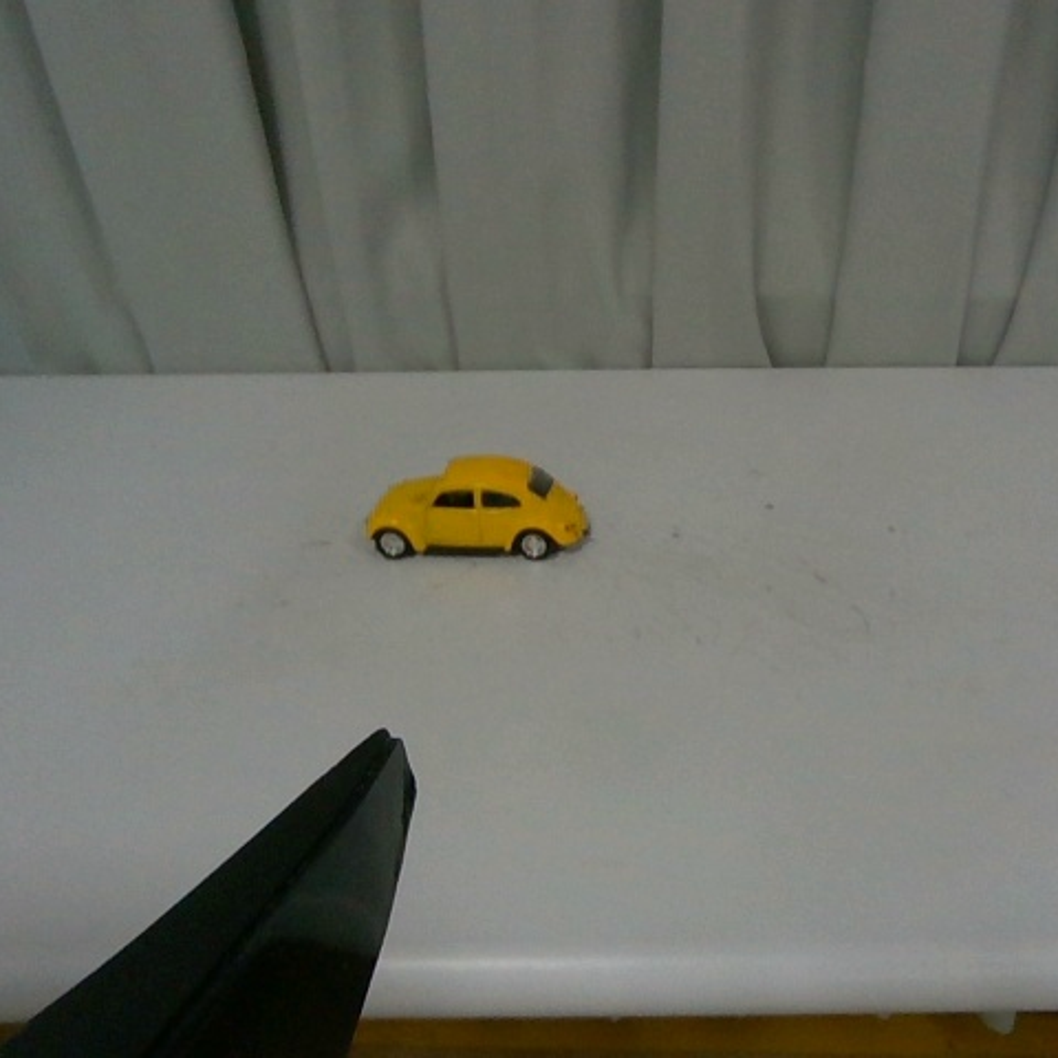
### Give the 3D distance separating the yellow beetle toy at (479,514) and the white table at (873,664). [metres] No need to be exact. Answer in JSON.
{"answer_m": 0.22}

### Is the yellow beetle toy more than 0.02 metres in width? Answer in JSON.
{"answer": true}

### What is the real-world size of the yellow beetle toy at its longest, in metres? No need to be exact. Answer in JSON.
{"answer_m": 0.11}

